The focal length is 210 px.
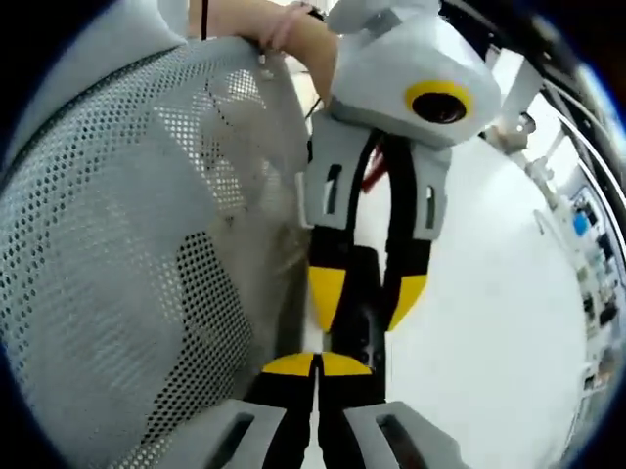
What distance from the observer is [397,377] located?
0.126m

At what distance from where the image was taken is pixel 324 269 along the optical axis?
0.112 m

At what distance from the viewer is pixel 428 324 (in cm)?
14.9

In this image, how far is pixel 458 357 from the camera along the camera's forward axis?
13.6cm

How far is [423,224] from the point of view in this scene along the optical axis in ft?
0.345

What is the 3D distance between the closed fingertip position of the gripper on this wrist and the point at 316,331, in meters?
0.011

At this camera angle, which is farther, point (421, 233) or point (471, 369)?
point (471, 369)

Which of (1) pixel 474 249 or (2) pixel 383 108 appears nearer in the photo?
(2) pixel 383 108

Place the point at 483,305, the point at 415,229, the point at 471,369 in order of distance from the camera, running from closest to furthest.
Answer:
the point at 415,229 < the point at 471,369 < the point at 483,305

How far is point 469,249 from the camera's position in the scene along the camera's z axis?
0.199m

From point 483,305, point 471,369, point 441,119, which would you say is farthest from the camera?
point 483,305

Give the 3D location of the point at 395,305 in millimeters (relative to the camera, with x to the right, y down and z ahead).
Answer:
(53, 34, 124)

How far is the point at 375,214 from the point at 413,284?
9.6 centimetres

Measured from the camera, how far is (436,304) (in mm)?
159

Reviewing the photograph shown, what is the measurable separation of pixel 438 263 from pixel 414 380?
11.5cm

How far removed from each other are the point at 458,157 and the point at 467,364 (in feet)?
1.313

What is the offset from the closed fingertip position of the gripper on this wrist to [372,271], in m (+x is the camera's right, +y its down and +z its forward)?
(0.032, -0.042, 0.020)

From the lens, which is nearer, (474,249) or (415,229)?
(415,229)

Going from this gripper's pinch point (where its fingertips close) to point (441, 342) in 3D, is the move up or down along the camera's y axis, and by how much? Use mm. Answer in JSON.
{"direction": "down", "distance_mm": 22}

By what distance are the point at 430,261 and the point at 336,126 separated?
0.155 metres

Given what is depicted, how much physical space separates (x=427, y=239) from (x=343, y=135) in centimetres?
7.5

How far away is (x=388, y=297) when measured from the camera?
0.132 meters

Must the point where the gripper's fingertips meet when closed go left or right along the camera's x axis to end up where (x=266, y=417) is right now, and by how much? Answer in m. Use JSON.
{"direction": "left", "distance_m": 0.025}

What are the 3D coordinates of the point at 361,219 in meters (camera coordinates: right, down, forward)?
(0.044, -0.031, 0.188)

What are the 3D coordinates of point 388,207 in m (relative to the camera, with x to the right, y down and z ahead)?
(0.078, -0.047, 0.203)

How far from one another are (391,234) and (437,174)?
48mm

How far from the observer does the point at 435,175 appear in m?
0.097
